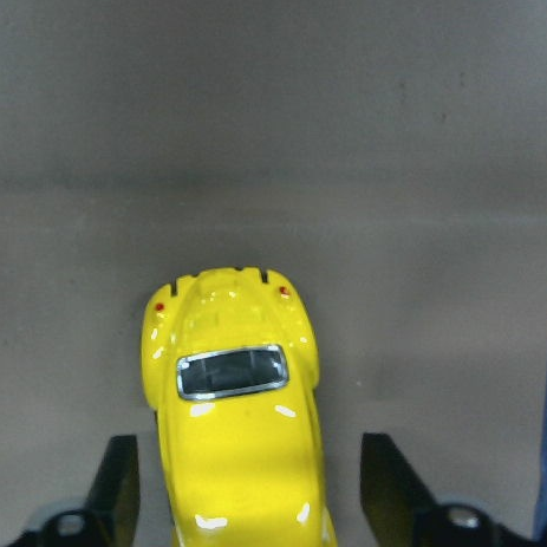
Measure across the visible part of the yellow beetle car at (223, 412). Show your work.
Actual span ≈ 3.9 cm
Edges: (157, 419), (314, 403)
Apparent span = √((314 - 157)² + (419 - 403)²) = 158 px
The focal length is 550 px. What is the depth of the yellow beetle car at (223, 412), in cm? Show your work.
Depth = focal length × actual span / apparent span = 550 × 3.9 / 158 = 13.6 cm
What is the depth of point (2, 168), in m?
0.153
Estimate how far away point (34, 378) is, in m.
0.162
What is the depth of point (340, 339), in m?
0.162
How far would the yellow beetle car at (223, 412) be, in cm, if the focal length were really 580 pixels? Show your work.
Depth = focal length × actual span / apparent span = 580 × 3.9 / 158 = 14.3 cm
